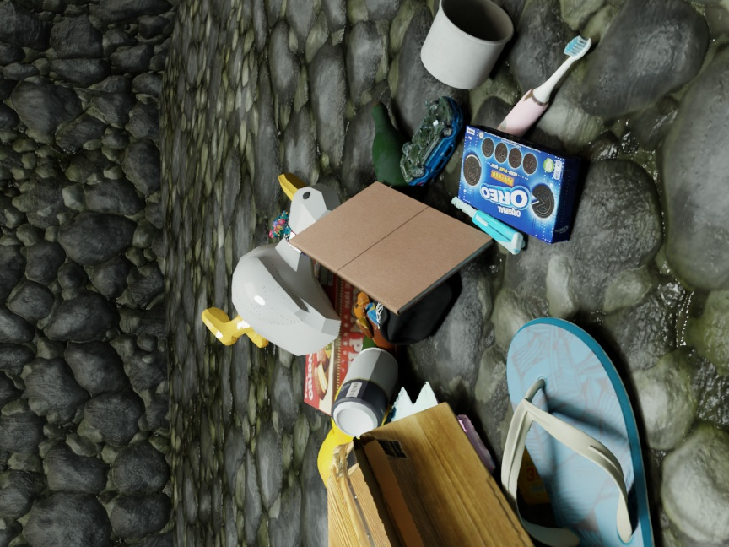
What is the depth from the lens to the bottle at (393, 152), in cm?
104.0
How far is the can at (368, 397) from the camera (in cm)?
99.3
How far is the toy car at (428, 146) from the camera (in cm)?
93.6
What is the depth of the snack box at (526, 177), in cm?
76.2
